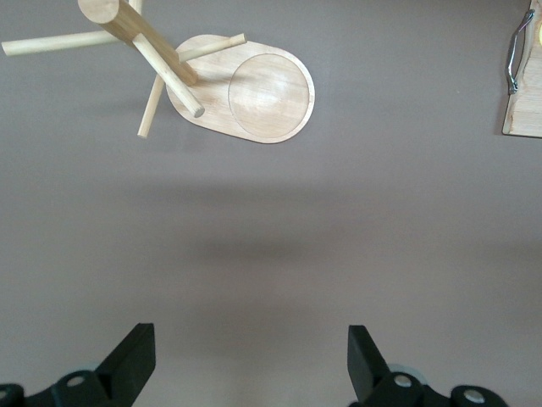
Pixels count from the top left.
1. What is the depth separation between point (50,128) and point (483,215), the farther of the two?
3.0 inches.
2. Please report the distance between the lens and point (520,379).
25.1 inches.
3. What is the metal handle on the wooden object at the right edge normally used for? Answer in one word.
Carrying
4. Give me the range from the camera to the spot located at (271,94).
19.0 inches.
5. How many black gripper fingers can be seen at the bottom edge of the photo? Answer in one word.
Two
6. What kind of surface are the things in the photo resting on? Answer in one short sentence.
They are resting on a plain, smooth grey surface.
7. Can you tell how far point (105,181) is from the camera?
19.8 inches.
